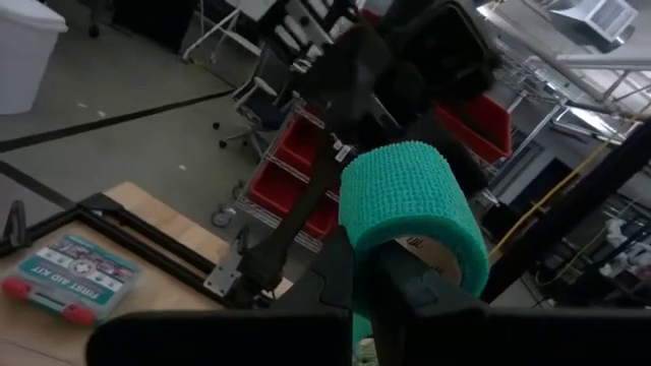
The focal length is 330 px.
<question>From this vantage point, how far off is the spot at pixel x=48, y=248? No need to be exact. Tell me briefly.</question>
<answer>Depth: 52 cm.</answer>
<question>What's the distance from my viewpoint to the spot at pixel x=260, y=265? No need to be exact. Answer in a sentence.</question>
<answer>The depth is 64 cm.</answer>
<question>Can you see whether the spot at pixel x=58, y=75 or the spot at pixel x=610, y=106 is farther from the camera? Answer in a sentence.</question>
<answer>The spot at pixel x=610, y=106 sits farther back.</answer>
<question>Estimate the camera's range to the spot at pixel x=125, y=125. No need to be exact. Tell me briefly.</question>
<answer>Close to 245 cm.</answer>
